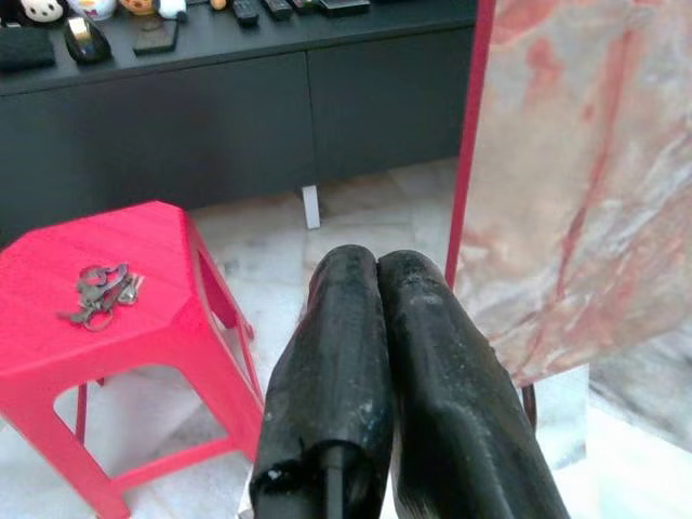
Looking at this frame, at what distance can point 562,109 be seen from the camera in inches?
12.82

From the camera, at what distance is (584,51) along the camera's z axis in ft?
0.986

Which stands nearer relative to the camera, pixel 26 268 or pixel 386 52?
pixel 26 268

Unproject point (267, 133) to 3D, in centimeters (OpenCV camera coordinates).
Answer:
(-16.5, -24.9, 93.7)

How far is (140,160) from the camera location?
90.2 centimetres

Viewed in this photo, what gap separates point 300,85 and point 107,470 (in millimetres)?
836

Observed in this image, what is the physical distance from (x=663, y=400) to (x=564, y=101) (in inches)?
31.57

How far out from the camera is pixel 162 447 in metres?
0.859

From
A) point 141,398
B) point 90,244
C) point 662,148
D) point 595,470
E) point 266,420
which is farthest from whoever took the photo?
point 141,398

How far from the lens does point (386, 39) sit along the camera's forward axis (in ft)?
2.833

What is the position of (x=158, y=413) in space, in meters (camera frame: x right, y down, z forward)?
(-0.386, 0.338, 0.903)

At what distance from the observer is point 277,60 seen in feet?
2.752

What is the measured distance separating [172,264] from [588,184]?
50.7 centimetres

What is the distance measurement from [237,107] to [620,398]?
0.950 metres

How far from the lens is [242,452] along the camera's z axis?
83.9 cm

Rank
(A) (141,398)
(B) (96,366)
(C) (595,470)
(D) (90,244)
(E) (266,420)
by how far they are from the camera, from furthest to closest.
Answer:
(A) (141,398), (C) (595,470), (D) (90,244), (B) (96,366), (E) (266,420)

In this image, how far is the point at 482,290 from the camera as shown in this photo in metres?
0.443

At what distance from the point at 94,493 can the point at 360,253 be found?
2.658ft

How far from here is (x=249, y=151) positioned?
954mm

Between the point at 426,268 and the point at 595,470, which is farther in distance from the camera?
the point at 595,470

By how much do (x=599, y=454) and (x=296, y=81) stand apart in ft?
2.966

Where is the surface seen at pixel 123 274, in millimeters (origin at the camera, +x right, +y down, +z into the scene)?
(-293, 32, 579)

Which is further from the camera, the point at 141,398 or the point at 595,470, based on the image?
the point at 141,398
